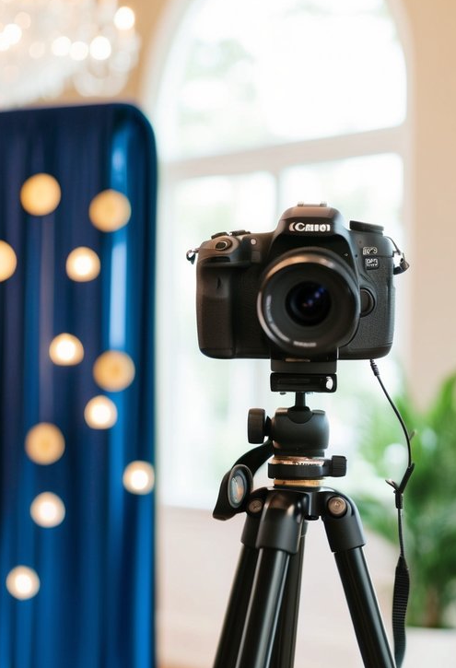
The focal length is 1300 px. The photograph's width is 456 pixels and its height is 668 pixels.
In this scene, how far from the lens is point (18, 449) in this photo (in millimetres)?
3227

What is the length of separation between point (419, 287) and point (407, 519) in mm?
829

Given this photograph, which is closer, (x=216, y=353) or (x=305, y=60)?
(x=216, y=353)

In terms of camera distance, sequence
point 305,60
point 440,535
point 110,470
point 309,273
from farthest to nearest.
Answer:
point 305,60 > point 440,535 > point 110,470 > point 309,273

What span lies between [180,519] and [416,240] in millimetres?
1526

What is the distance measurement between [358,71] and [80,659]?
8.41 ft

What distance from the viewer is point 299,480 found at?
1.77 meters

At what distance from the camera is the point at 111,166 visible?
3142 millimetres

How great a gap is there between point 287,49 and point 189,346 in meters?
1.26

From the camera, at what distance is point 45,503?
3.17 metres

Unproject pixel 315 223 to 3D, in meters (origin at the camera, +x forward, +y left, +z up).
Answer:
(1.73, -0.12, 0.15)

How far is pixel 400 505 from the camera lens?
1.80 metres

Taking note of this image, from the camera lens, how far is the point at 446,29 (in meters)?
4.33

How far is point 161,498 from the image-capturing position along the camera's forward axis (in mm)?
5350

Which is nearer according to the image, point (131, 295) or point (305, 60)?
point (131, 295)

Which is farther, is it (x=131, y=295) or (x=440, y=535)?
(x=440, y=535)

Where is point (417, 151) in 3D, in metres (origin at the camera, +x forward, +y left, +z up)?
(4.41, -0.64, 0.61)

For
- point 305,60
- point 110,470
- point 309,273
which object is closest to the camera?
point 309,273

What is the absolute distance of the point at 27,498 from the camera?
321cm

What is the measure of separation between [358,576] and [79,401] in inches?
59.3

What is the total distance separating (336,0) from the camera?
4868 mm

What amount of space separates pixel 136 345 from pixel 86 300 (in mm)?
168

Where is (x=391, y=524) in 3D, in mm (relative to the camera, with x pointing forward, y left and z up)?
(4036, -512, -595)
